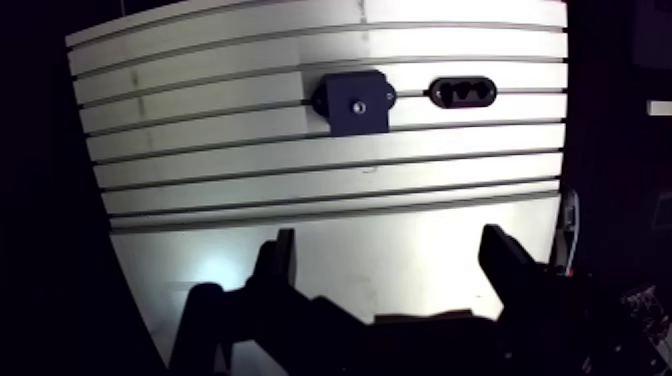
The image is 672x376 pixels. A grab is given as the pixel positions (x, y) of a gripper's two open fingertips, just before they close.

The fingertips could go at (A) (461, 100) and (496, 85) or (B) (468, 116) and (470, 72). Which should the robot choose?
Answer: B

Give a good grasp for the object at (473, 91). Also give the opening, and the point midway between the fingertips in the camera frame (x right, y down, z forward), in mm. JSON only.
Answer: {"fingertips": [[463, 74], [466, 115]], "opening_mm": 62, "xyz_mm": [207, -140, 515]}

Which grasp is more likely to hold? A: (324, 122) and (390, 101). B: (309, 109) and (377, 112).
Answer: A

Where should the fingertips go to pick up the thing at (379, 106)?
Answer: [[322, 106], [391, 100]]

